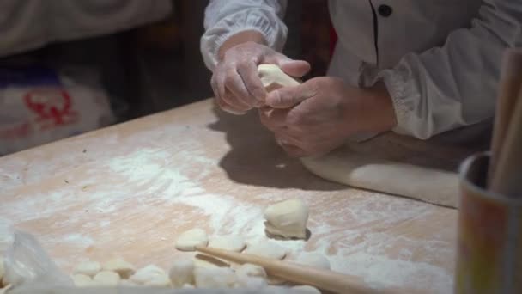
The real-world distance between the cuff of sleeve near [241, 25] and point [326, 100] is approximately 0.23 meters.
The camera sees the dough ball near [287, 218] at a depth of 1.16 meters.
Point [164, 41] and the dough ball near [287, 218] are 1.05 meters apart.
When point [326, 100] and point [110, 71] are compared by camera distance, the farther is point [110, 71].
